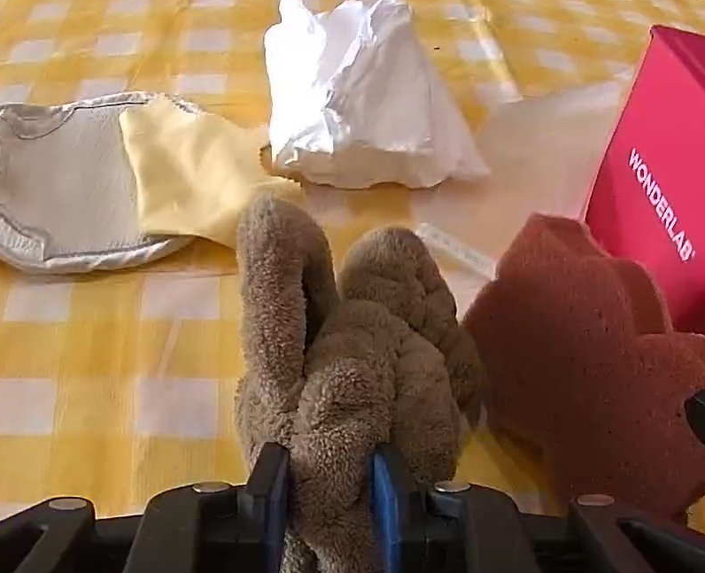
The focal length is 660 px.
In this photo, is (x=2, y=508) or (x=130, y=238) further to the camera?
(x=130, y=238)

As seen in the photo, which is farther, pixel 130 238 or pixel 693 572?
pixel 130 238

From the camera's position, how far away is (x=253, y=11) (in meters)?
0.458

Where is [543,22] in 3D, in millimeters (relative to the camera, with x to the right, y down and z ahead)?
(157, -217, 499)

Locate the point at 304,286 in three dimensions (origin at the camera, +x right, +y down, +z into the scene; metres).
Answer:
(-0.012, 0.000, 0.171)

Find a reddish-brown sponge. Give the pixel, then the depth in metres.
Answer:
(584, 350), 0.219 metres

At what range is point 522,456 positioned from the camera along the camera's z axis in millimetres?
251

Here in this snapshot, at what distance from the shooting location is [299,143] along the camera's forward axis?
12.26 inches

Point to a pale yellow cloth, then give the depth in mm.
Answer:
(185, 173), 316 mm

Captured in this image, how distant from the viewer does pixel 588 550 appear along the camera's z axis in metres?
0.085

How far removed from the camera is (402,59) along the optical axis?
340 mm

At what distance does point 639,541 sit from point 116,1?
50.8cm

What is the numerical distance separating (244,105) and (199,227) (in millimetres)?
116

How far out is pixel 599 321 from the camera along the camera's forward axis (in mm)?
215

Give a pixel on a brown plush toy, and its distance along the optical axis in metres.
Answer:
[336, 367], 0.146 metres

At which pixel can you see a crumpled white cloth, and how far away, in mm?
[362,102], 311 mm

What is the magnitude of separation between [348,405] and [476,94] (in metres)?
0.323

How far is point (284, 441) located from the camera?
138 millimetres

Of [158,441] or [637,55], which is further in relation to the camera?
[637,55]

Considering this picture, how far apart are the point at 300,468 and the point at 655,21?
58.9 cm

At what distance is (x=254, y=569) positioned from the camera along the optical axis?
97mm

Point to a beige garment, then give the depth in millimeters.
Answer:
[43, 190], 308 millimeters
